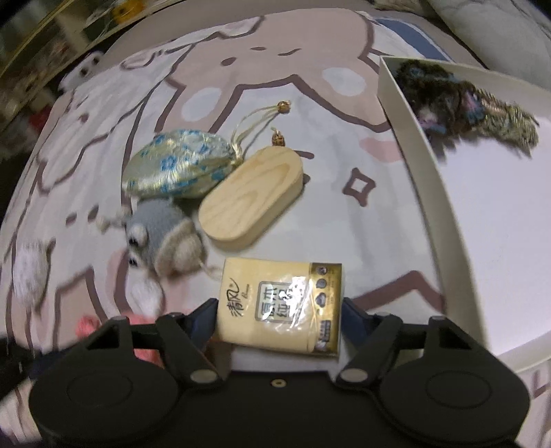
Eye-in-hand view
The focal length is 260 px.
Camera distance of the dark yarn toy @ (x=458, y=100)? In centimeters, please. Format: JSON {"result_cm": 16.0}
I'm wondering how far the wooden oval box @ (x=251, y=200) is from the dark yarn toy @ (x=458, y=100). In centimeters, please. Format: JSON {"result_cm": 20.1}
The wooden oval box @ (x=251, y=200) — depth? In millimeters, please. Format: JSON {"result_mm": 181}
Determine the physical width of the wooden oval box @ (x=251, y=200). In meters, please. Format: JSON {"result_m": 0.049}
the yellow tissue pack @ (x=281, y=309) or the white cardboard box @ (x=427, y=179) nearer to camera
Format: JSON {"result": "yellow tissue pack"}
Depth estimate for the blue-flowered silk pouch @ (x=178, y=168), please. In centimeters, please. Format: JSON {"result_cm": 16.7}
